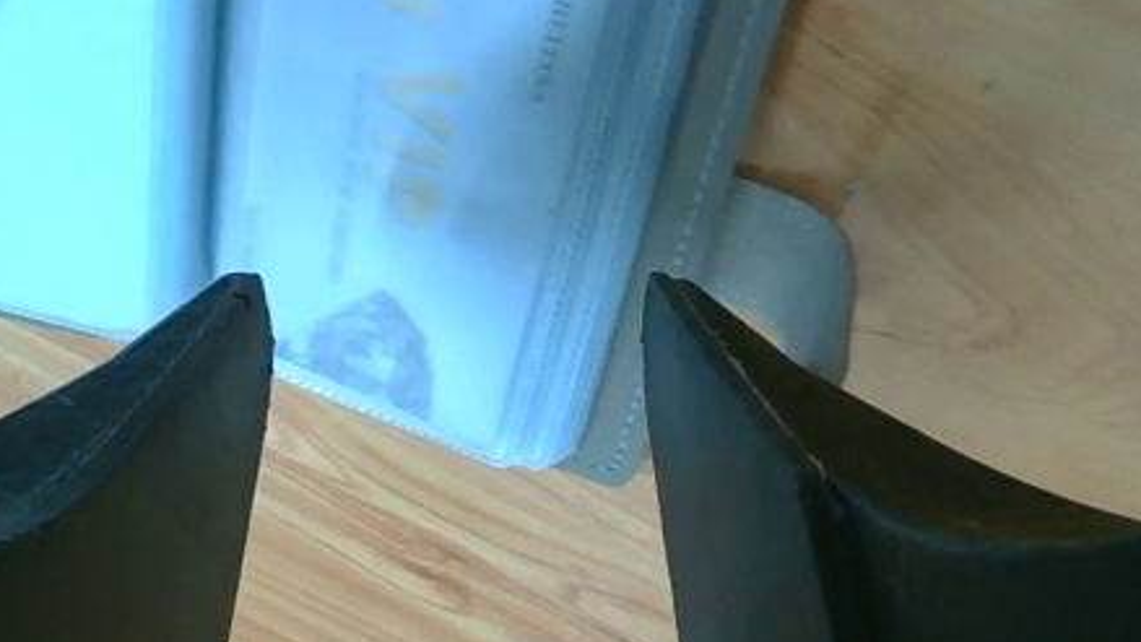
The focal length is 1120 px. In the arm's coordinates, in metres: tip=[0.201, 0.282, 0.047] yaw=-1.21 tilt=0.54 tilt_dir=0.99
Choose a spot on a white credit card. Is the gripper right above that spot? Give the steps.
White credit card: at (422, 9)
Where the gripper would land: (464, 229)
Error right in the image ≈ -0.006 m
Error up in the image ≈ 0.033 m
Image right, in the arm's axes = (cos(yaw), sin(yaw)) = (cos(-1.21), sin(-1.21)) = (0.353, -0.936)
Image up, in the arm's axes = (-sin(yaw), cos(yaw)) = (0.936, 0.353)
Move = error right · image right + error up · image up = -0.006 · (0.353, -0.936) + 0.033 · (0.936, 0.353) = (0.029, 0.017) m
New position = tip + move = (0.201, 0.282) + (0.029, 0.017) = (0.230, 0.299) m
Distance to move = √(0.029² + 0.017²) = 0.034 m
Lined up (within 0.02 m)? 0.034 ≥ 0.02, so no
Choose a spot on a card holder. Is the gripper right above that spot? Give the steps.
Card holder: at (393, 100)
Where the gripper would land: (464, 229)
Error right in the image ≈ -0.010 m
Error up in the image ≈ 0.020 m
Image right, in the arm's axes = (cos(yaw), sin(yaw)) = (cos(-1.21), sin(-1.21)) = (0.353, -0.936)
Image up, in the arm's axes = (-sin(yaw), cos(yaw)) = (0.936, 0.353)
Move = error right · image right + error up · image up = -0.010 · (0.353, -0.936) + 0.020 · (0.936, 0.353) = (0.015, 0.016) m
New position = tip + move = (0.201, 0.282) + (0.015, 0.016) = (0.216, 0.298) m
Distance to move = √(0.015² + 0.016²) = 0.022 m
Lined up (within 0.02 m)? 0.022 ≥ 0.02, so no
